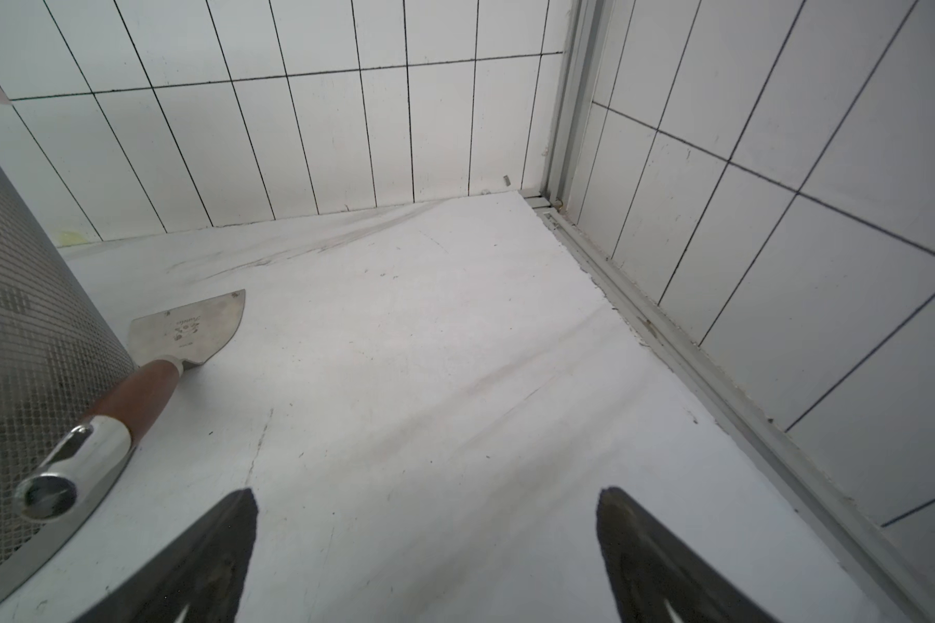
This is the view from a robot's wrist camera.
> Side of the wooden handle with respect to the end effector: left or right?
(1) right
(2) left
2
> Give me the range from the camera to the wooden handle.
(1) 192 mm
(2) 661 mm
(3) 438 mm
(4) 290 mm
1
